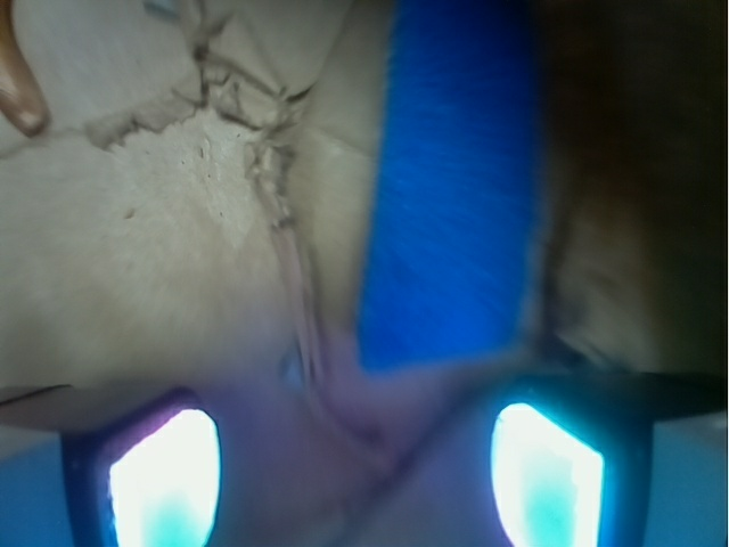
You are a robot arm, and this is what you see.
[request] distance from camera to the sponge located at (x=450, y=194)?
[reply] about 9 cm
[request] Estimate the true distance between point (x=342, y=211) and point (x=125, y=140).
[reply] about 6 cm
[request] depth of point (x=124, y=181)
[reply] about 9 cm
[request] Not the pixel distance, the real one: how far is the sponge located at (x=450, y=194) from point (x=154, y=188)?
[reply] about 7 cm
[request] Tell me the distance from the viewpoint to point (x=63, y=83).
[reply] about 8 cm
